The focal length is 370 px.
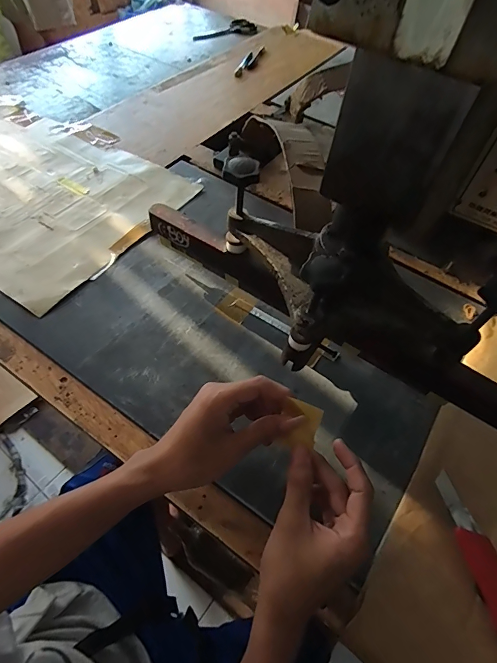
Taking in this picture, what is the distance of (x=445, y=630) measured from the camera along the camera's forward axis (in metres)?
0.30

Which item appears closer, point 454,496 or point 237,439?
point 237,439

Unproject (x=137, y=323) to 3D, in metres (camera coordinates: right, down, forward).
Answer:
(-0.136, -0.010, 0.459)

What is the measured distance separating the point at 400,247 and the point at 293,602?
0.47 metres

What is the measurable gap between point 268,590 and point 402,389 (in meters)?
0.26

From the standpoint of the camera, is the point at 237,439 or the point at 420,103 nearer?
the point at 420,103

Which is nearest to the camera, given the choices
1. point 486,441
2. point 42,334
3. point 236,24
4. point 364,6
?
point 364,6

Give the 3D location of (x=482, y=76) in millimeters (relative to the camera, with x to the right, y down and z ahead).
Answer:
(110, -121, 177)

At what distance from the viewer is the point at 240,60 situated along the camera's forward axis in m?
0.89

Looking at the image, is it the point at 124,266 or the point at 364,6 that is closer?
the point at 364,6

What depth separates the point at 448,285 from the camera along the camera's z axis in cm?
53.8

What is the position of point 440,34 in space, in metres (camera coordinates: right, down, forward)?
(0.087, -0.135, 0.170)

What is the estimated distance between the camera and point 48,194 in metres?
0.58

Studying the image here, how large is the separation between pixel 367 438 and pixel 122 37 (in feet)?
4.31

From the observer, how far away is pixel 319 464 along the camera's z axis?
0.31m

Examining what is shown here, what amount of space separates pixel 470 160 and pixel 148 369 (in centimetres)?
45.8

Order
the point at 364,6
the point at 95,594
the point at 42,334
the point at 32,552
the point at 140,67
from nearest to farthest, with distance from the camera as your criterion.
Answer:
the point at 364,6 → the point at 32,552 → the point at 42,334 → the point at 95,594 → the point at 140,67

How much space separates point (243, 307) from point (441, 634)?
1.206 ft

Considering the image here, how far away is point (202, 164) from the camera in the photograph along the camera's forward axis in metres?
0.67

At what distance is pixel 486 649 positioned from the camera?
0.984 ft

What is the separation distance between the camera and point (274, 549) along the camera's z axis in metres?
0.29

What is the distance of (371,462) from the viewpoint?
38.5 centimetres

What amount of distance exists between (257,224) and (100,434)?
266mm
